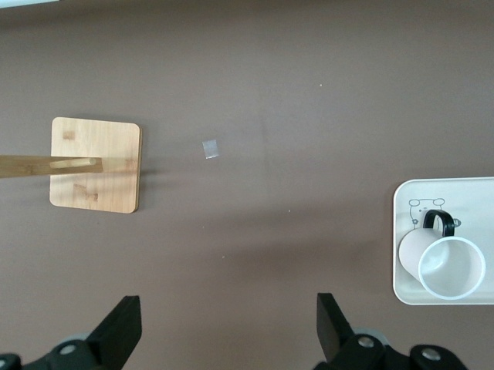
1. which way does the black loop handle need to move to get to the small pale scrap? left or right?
left
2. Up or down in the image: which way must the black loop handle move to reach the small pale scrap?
up
